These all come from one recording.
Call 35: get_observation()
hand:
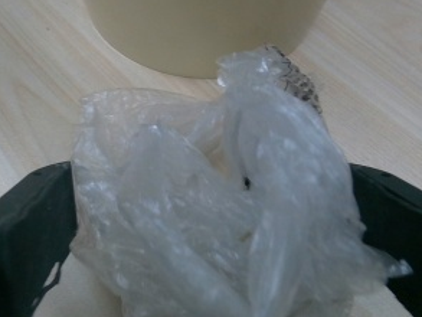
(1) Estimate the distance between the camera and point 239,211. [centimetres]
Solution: 8.7cm
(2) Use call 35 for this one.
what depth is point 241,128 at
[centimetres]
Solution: 9.3cm
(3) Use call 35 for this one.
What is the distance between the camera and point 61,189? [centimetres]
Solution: 7.9cm
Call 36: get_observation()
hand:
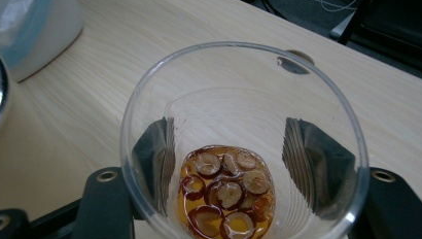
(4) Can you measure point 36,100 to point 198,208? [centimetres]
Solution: 24.5cm
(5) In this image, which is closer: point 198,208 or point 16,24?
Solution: Point 198,208
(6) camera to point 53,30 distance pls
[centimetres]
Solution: 26.0cm
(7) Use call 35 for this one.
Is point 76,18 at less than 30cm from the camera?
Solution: Yes
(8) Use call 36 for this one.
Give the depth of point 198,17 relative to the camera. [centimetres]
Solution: 35.5cm
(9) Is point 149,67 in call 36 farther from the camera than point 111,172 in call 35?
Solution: Yes
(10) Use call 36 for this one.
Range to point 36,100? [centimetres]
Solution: 24.0cm
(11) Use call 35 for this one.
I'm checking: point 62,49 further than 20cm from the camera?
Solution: No
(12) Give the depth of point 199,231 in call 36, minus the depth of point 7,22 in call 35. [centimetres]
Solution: -6.8cm
